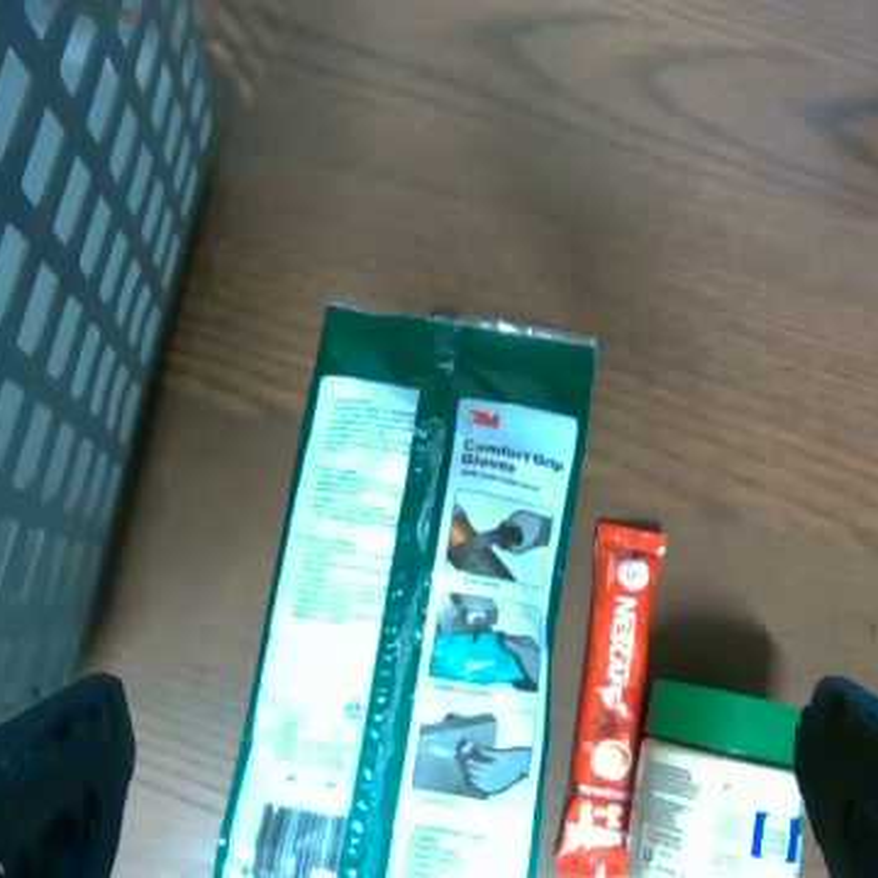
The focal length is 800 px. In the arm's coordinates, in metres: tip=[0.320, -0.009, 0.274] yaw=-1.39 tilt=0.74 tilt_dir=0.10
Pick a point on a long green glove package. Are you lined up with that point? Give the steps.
Long green glove package: at (391, 759)
Going straight down, the gripper lands at: (408, 679)
Offset right in the picture ≈ -0.006 m
Offset up in the picture ≈ -0.034 m
Picture right, in the arm's axes = (cos(yaw), sin(yaw)) = (cos(-1.39), sin(-1.39)) = (0.180, -0.984)
Picture up, in the arm's axes = (-sin(yaw), cos(yaw)) = (0.984, 0.180)
Move = offset right · picture right + offset up · picture up = -0.006 · (0.180, -0.984) + (-0.034) · (0.984, 0.180) = (-0.035, 0.000) m
Target = tip + move = (0.320, -0.009) + (-0.035, 0.000) = (0.285, -0.009) m
Distance to move = √((-0.035)² + 0.000²) = 0.035 m
Lined up (within 0.02 m)? 0.035 ≥ 0.02, so no
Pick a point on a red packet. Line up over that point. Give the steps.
Red packet: at (630, 547)
Going straight down, the gripper lands at: (408, 679)
Offset right in the picture ≈ 0.105 m
Offset up in the picture ≈ 0.061 m
Picture right, in the arm's axes = (cos(yaw), sin(yaw)) = (cos(-1.39), sin(-1.39)) = (0.180, -0.984)
Picture up, in the arm's axes = (-sin(yaw), cos(yaw)) = (0.984, 0.180)
Move = offset right · picture right + offset up · picture up = 0.105 · (0.180, -0.984) + 0.061 · (0.984, 0.180) = (0.079, -0.092) m
Target = tip + move = (0.320, -0.009) + (0.079, -0.092) = (0.399, -0.101) m
Distance to move = √(0.079² + (-0.092)²) = 0.121 m
Already lined up (within 0.02 m)? 0.121 ≥ 0.02, so no
